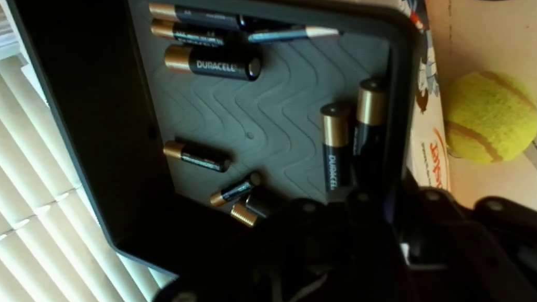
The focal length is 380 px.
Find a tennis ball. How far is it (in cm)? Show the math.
Position in the image: (490, 107)
Edges: (487, 71), (495, 162)
Apparent size = √((495 - 487)² + (162 - 71)²) = 91 px
Physical size ≈ 5.8 cm
Distance = focal length × physical size / apparent size = 380 × 5.8 / 91 = 24.2 cm
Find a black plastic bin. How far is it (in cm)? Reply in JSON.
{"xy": [125, 105], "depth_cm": 21.4}
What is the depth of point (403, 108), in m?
0.12
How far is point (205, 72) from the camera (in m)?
0.18
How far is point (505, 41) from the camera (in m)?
0.26
